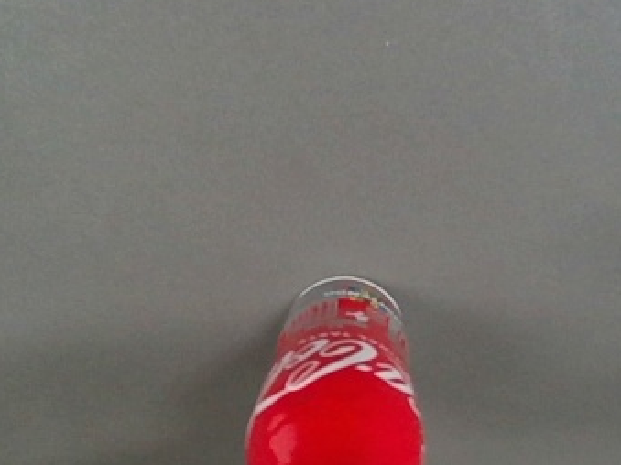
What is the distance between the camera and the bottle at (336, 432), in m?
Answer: about 0.167 m
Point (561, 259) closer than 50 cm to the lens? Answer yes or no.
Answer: yes
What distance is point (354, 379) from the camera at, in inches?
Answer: about 7.2 in
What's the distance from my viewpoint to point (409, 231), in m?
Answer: about 0.296 m
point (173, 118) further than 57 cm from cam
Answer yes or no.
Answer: no
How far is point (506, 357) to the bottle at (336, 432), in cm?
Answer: about 15.9 cm
